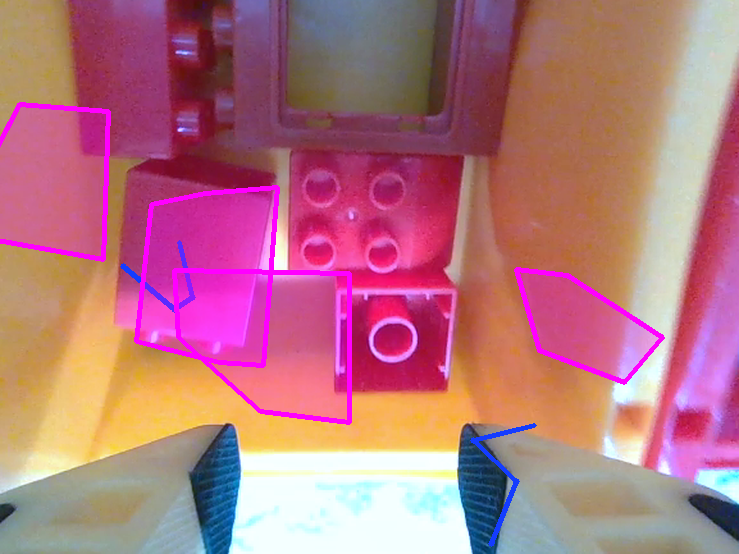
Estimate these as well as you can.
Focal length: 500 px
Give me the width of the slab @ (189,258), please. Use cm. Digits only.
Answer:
3.1
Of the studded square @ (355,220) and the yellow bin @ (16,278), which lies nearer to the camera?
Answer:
yellow bin
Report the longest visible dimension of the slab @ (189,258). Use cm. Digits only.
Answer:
4.3
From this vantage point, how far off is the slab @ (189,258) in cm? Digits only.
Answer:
11.3
